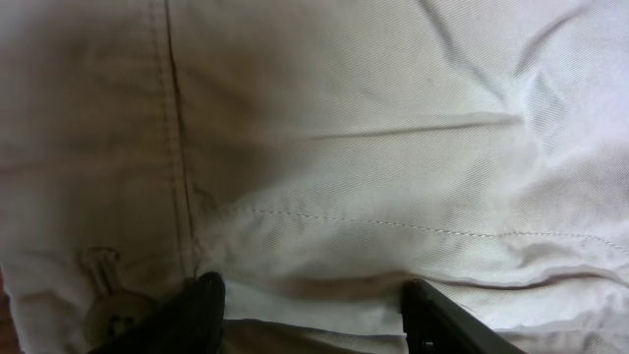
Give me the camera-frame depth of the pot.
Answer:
Not visible.
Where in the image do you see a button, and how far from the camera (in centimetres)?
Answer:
(108, 317), 9.1cm
